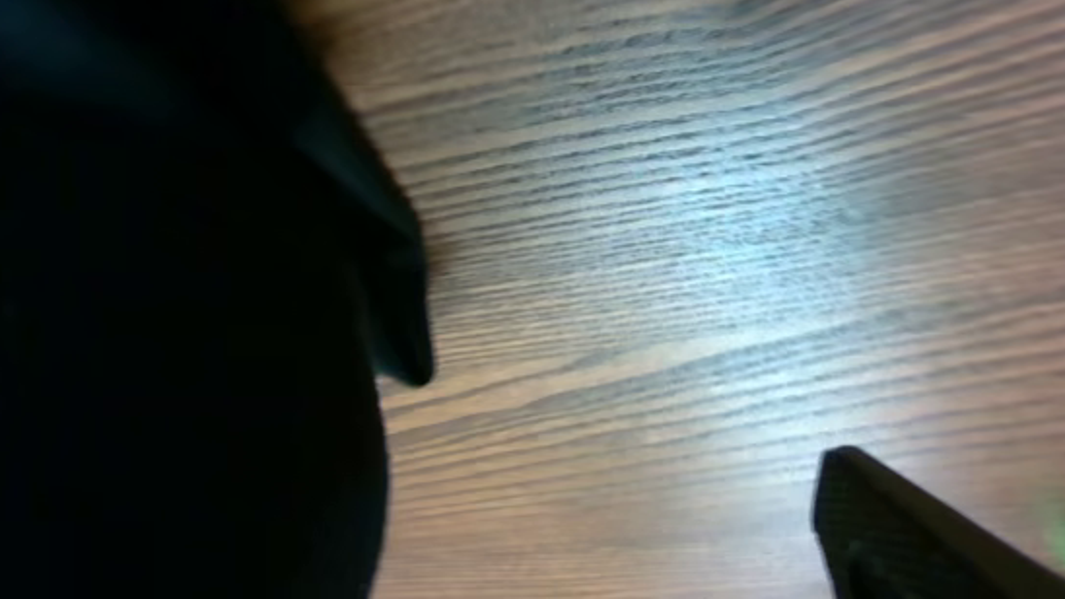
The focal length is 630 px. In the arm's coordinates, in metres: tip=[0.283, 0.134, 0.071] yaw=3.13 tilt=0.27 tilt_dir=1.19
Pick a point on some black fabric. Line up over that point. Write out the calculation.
Black fabric: at (131, 61)
Going straight down, the gripper lands at: (626, 197)
Error right in the image ≈ -0.107 m
Error up in the image ≈ 0.034 m
Image right, in the arm's axes = (cos(yaw), sin(yaw)) = (cos(3.13), sin(3.13)) = (-1.000, 0.012)
Image up, in the arm's axes = (-sin(yaw), cos(yaw)) = (-0.012, -1.000)
Move = error right × image right + error up × image up = -0.107 × (-1.000, 0.012) + 0.034 × (-0.012, -1.000) = (0.107, -0.035) m
Target = tip + move = (0.283, 0.134) + (0.107, -0.035) = (0.390, 0.099) m
Length of the move = √(0.107² + (-0.035)²) = 0.113 m
Lined up before the move (within 0.02 m)? 0.113 ≥ 0.02, so no
